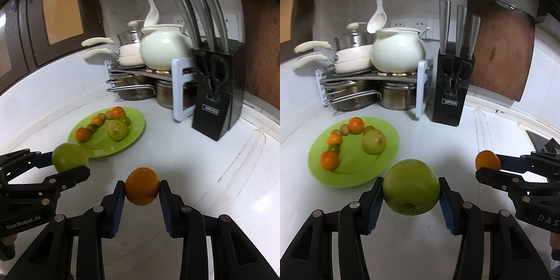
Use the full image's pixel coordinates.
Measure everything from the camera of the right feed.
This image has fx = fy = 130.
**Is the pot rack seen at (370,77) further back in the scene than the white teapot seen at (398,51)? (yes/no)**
yes

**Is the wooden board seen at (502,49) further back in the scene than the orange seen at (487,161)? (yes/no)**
yes

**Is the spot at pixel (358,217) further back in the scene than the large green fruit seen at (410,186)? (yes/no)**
no

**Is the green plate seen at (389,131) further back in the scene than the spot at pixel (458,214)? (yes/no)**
yes

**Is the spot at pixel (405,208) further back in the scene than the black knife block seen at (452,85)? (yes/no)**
no

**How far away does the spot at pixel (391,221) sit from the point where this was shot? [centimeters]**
17.0

